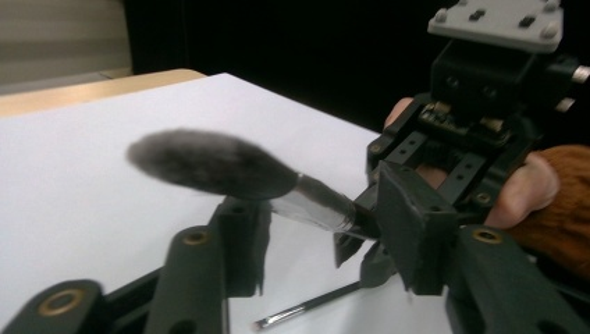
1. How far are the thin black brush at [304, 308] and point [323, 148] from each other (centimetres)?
24.9 centimetres
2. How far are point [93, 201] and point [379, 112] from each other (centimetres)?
86.7 centimetres
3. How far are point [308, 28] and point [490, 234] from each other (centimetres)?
104.5 centimetres
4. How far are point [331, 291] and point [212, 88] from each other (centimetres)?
40.8 centimetres
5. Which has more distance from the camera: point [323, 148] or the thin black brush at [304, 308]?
point [323, 148]
